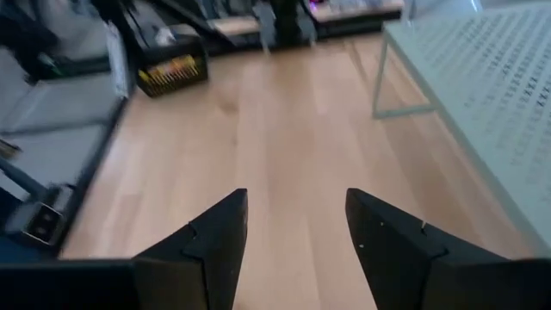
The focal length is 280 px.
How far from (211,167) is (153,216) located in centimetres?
10.7

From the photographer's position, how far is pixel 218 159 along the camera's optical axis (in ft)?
1.455

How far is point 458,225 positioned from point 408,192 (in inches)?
2.56

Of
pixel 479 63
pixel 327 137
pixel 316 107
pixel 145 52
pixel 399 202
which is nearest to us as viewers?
pixel 479 63

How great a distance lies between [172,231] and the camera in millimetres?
370

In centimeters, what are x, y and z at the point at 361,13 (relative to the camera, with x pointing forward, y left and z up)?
(66.9, -20.9, 33.7)

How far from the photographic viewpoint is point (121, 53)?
599 millimetres

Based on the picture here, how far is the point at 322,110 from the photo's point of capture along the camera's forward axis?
0.487m

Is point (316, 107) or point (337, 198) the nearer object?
point (337, 198)

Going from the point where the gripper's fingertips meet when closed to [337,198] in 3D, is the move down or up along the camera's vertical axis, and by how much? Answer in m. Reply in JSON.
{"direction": "down", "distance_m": 0.041}

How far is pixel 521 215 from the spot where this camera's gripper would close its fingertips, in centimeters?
16.0

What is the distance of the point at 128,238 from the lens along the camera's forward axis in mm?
371

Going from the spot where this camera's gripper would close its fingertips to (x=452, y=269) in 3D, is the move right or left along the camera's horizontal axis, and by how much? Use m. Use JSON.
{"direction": "right", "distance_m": 0.024}

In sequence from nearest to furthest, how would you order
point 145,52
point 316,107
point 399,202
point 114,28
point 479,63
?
point 479,63 → point 399,202 → point 316,107 → point 114,28 → point 145,52

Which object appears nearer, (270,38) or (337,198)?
(337,198)

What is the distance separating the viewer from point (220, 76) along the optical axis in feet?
1.966

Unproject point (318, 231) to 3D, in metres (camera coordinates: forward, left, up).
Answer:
(0.344, -0.054, -0.095)

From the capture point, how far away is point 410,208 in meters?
0.347

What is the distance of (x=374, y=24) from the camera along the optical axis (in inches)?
24.81

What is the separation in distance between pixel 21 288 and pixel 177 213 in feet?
1.228

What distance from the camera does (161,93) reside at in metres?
0.574

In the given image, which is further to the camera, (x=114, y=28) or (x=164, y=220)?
(x=114, y=28)

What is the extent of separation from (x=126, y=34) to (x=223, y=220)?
0.680 metres

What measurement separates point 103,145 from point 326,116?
0.400 metres

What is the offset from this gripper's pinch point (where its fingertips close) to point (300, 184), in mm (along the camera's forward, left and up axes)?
(284, -25, -25)

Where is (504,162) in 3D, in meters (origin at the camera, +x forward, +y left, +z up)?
(0.199, -0.165, -0.006)

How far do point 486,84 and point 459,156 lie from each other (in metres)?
0.163
